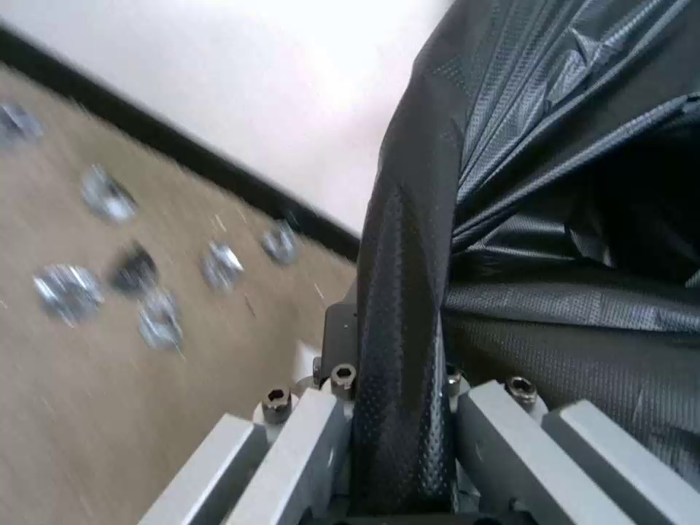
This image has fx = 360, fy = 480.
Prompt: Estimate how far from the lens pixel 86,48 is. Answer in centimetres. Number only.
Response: 46.9

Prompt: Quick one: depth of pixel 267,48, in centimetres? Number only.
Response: 45.4

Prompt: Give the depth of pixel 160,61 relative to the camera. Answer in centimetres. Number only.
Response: 47.6

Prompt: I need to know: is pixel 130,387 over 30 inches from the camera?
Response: no

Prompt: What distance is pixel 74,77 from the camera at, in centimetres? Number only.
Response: 49.5

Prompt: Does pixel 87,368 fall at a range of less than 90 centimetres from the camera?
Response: yes

